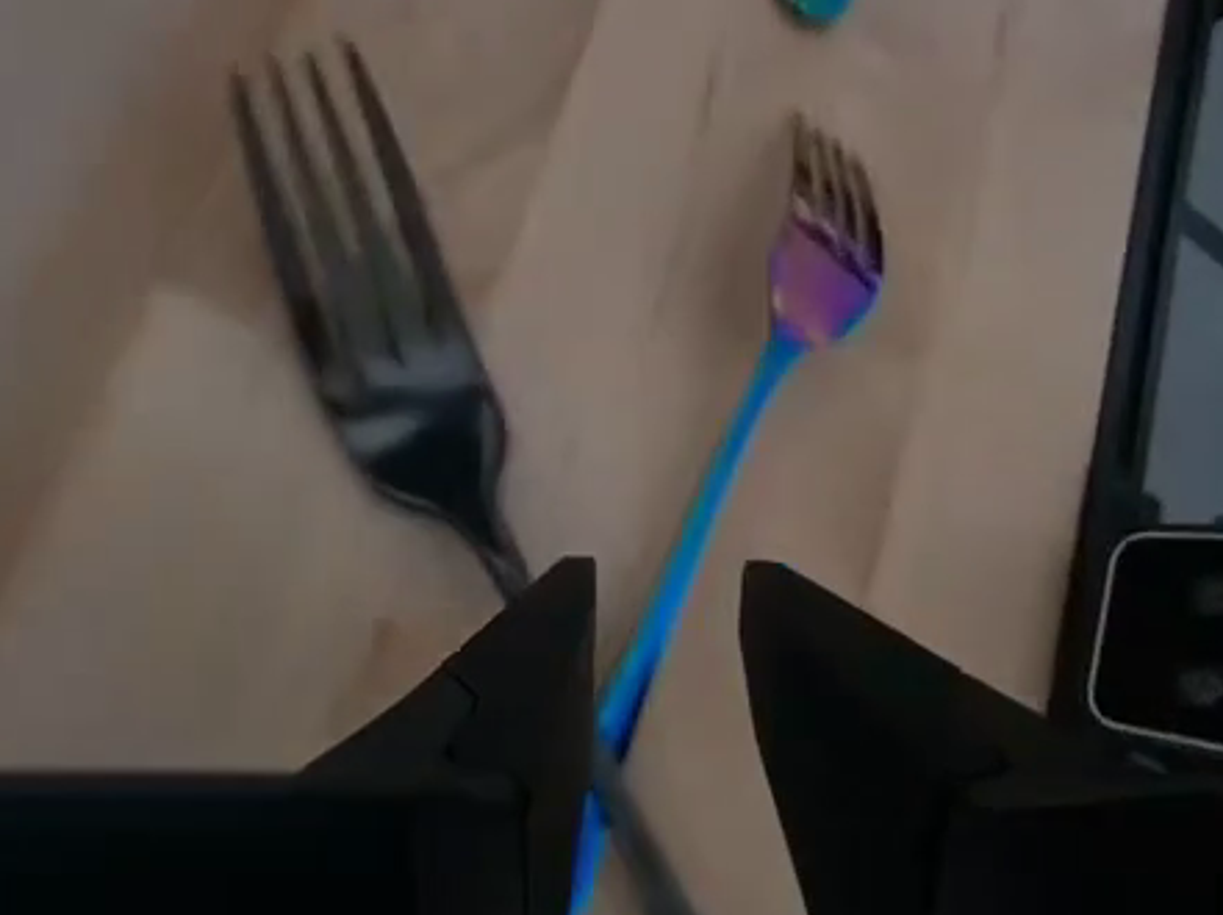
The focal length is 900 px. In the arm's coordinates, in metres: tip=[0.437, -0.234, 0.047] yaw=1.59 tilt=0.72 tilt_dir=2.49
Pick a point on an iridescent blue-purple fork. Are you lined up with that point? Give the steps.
Iridescent blue-purple fork: pixel (775, 359)
Spot straight below the gripper: (529, 612)
Error right in the picture ≈ 0.046 m
Error up in the picture ≈ 0.048 m
Picture right, in the arm's axes = (cos(yaw), sin(yaw)) = (cos(1.59), sin(1.59)) = (-0.019, 1.000)
Picture up, in the arm's axes = (-sin(yaw), cos(yaw)) = (-1.000, -0.019)
Move = error right × picture right + error up × picture up = 0.046 × (-0.019, 1.000) + 0.048 × (-1.000, -0.019) = (-0.049, 0.045) m
Goal = tip + move = (0.437, -0.234) + (-0.049, 0.045) = (0.388, -0.189) m
Distance to move = √((-0.049)² + 0.045²) = 0.067 m
Lined up (within 0.02 m)? 0.067 ≥ 0.02, so no
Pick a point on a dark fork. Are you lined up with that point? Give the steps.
Dark fork: pixel (364, 359)
Spot straight below the gripper: (529, 612)
Error right in the picture ≈ -0.031 m
Error up in the picture ≈ 0.038 m
Picture right, in the arm's axes = (cos(yaw), sin(yaw)) = (cos(1.59), sin(1.59)) = (-0.019, 1.000)
Picture up, in the arm's axes = (-sin(yaw), cos(yaw)) = (-1.000, -0.019)
Move = error right × picture right + error up × picture up = -0.031 × (-0.019, 1.000) + 0.038 × (-1.000, -0.019) = (-0.037, -0.032) m
Goal = tip + move = (0.437, -0.234) + (-0.037, -0.032) = (0.400, -0.266) m
Distance to move = √((-0.037)² + (-0.032)²) = 0.049 m
Lined up (within 0.02 m)? 0.049 ≥ 0.02, so no
